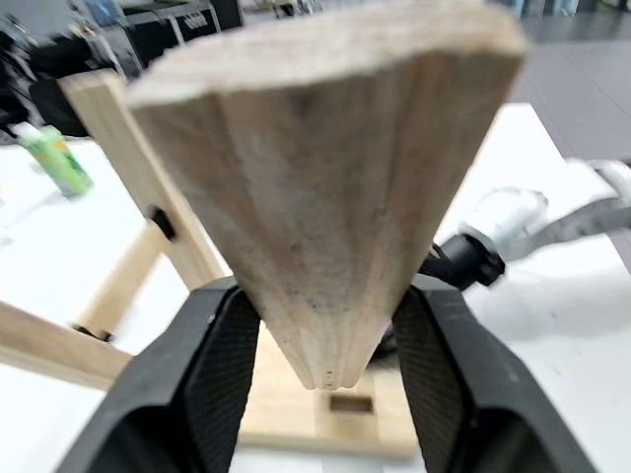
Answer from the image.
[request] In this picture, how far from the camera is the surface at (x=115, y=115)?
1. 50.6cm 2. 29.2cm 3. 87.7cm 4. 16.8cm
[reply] 4
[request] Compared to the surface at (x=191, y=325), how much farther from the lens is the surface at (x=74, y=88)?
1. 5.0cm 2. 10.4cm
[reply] 2
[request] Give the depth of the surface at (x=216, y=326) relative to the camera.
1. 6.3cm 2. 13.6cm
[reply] 1
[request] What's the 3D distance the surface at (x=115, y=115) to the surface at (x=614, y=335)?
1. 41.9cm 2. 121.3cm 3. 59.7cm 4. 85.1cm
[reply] 1
